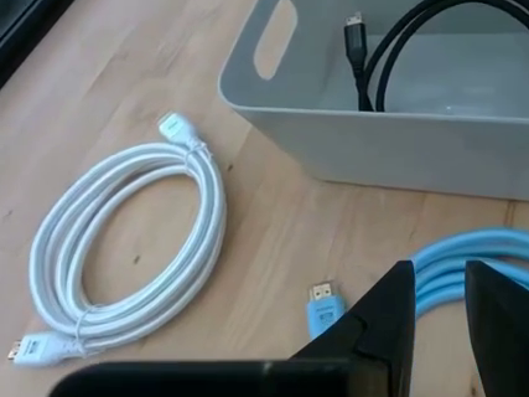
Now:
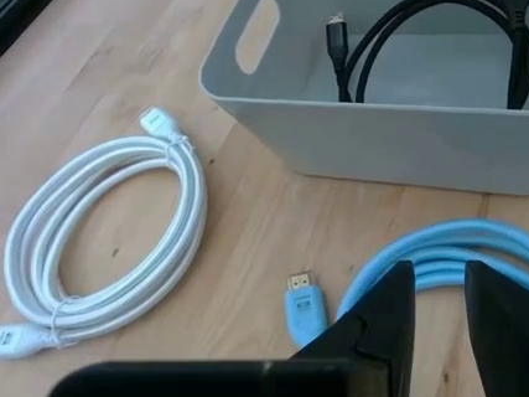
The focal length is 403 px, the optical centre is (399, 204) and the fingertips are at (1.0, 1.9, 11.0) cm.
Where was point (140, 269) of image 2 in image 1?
[162, 278]
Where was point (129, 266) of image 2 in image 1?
[151, 274]
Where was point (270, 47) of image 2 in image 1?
[288, 52]
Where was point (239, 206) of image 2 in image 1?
[258, 213]
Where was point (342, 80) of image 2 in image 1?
[361, 83]
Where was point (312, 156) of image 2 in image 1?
[332, 163]
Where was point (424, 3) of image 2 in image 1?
[446, 2]
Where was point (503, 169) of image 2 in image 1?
out of view
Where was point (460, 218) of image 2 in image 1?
[485, 227]
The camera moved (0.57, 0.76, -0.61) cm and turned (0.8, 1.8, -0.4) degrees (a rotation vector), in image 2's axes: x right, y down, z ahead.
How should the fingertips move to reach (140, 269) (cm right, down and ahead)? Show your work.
Same point in image 1: (162, 278)
Lens distortion: small
Corrected for the turn = (162, 278) rotated by (-0.8, -1.8, 0.4) degrees = (143, 284)
Shift in y = 284 − 269 = 15 px
Pixels from centre = 284 − 204 = 80 px
Depth = (focal length × move down − pixels from centre × move ahead) / shift = (403 × 0.76 − 80 × (-0.61)) / 15 = (306.28 − (-48.8)) / 15 = 355.08 / 15 = 23.7 cm
Right of the camera ≈ -15.4 cm
Down from the camera ≈ 3.9 cm
Offset = (right, down, depth) − fingertips = (-15.4, 3.9, 23.7) − (1.0, 1.9, 11.0) = (-16.4, 2.0, 12.7) cm
Is that point where the fingertips would close? no
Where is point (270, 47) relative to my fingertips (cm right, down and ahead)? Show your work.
Same point in image 1: (288, 52)
Lens distortion: small
Corrected for the turn = (288, 52) rotated by (-0.8, -1.8, 0.4) degrees = (276, 56)
Shift in y = 56 − 47 = 9 px, too small to triangulate
Depth ≈ 25.4 cm
Right of the camera = (x − centre x) × depth / focal length = (270 − 399) × 25.4 / 403 = -8.1 cm
Down from the camera = (y − centre y) × depth / focal length = (47 − 204) × 25.4 / 403 = -9.9 cm
Offset = (right, down, depth) − fingertips = (-8.1, -9.9, 25.4) − (1.0, 1.9, 11.0) = (-9.1, -11.8, 14.4) cm
Is that point where the fingertips would close? no
